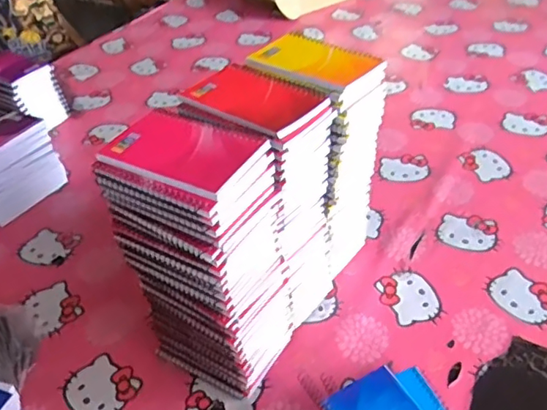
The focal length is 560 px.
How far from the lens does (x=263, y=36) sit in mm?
1375

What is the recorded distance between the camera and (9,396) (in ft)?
1.47

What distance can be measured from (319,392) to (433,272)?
25.4 cm

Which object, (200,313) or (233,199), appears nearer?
(233,199)

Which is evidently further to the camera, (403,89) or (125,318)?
(403,89)

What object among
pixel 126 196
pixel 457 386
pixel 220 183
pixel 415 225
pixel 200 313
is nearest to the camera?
pixel 220 183

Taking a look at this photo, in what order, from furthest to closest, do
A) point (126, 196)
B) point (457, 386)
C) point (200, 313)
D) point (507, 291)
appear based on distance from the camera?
1. point (507, 291)
2. point (457, 386)
3. point (200, 313)
4. point (126, 196)

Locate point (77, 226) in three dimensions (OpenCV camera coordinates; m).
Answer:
(-0.304, 0.034, 0.871)

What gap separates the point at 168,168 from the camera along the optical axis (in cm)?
47.0

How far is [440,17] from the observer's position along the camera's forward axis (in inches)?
56.40

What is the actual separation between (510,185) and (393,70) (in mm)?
419

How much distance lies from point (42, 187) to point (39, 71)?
27.4 centimetres

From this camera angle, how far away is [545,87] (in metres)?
1.13

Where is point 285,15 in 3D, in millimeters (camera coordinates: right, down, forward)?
(30, -491, 1453)

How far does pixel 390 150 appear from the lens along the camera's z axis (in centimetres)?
98.0

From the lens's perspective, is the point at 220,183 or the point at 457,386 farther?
the point at 457,386

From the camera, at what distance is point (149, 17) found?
5.179ft

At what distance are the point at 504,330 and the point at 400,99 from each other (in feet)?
1.82

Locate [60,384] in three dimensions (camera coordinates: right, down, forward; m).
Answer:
(-0.249, 0.209, 0.653)

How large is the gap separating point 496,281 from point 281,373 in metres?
0.31

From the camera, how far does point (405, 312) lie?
0.70 meters

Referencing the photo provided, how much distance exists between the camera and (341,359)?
2.144 feet

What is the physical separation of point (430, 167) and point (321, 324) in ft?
1.24
